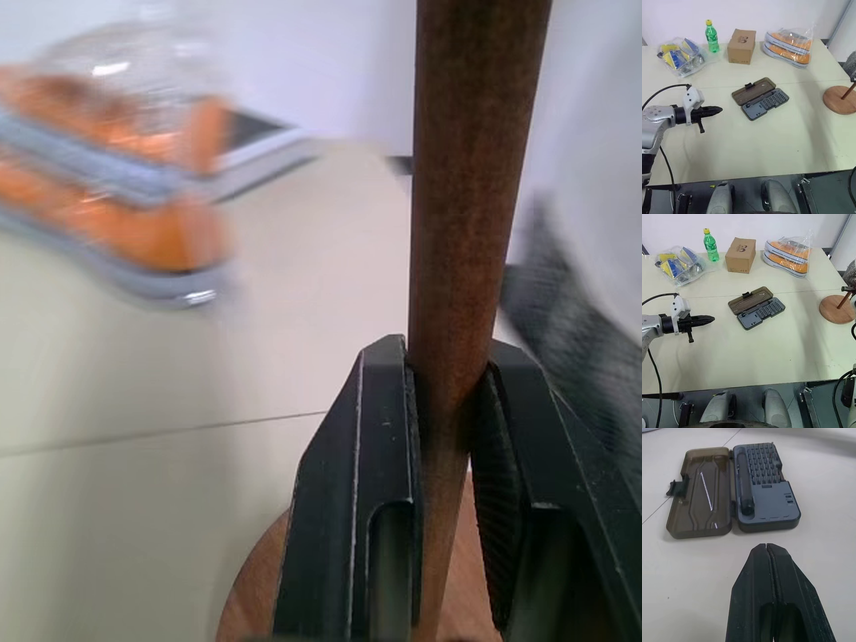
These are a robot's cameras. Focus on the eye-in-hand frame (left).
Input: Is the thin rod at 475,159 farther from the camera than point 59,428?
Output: nope
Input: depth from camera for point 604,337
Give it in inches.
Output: 12.4 inches
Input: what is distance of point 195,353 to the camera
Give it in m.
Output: 0.309 meters
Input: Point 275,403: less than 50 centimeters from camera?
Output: yep
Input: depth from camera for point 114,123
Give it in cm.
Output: 34.1 centimeters
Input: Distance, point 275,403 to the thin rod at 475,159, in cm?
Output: 23.1 centimeters
